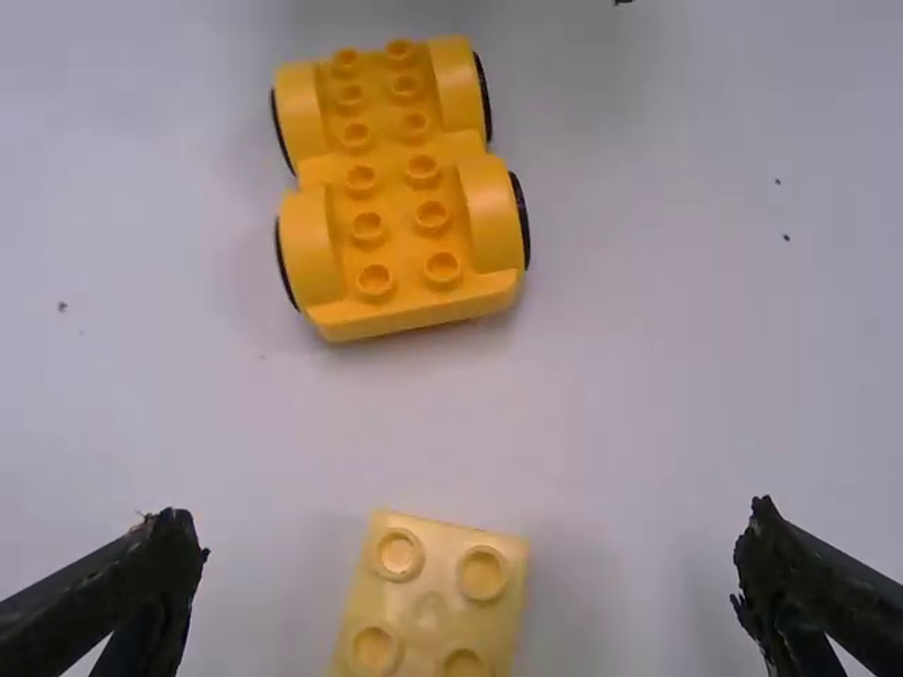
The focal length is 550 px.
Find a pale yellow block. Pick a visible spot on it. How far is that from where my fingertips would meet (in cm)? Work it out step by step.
Where the fingertips would meet: at (466, 543), depth ≈ 9.5 cm
Pale yellow block: at (431, 605), depth ≈ 10.1 cm
Forward = object depth − fingertip depth = 10.1 − 9.5 = 0.6 cm
Right of the fingertips ≈ -0.7 cm
Down from the fingertips ≈ 1.4 cm
Distance = √(forward² + right² + down²) = √(0.6² + (-0.7)² + 1.4²) = 1.7 cm
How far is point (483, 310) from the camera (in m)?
0.14
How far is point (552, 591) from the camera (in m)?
0.12
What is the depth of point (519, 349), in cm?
14.5
